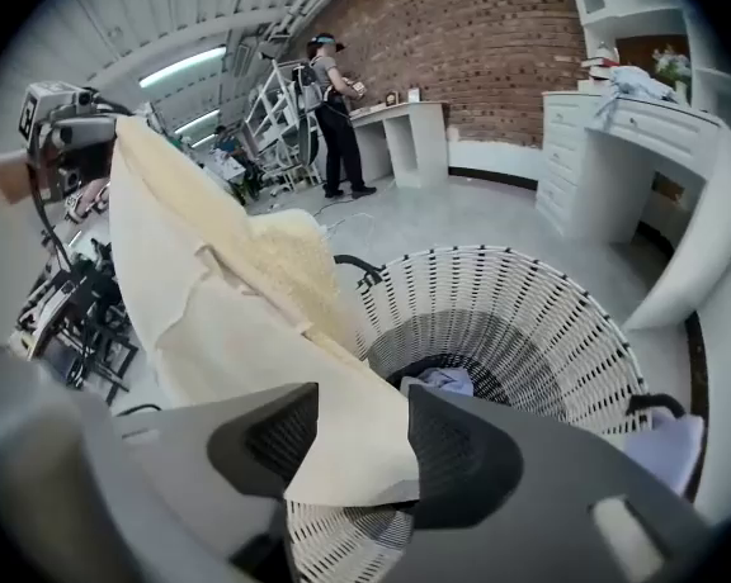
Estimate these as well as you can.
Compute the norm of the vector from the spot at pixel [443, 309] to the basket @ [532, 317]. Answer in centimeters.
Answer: From the spot at pixel [443, 309] to the basket @ [532, 317] it is 16 cm.
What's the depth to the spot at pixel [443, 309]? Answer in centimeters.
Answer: The spot at pixel [443, 309] has a depth from the camera of 35 cm.
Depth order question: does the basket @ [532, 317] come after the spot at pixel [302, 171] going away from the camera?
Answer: No.
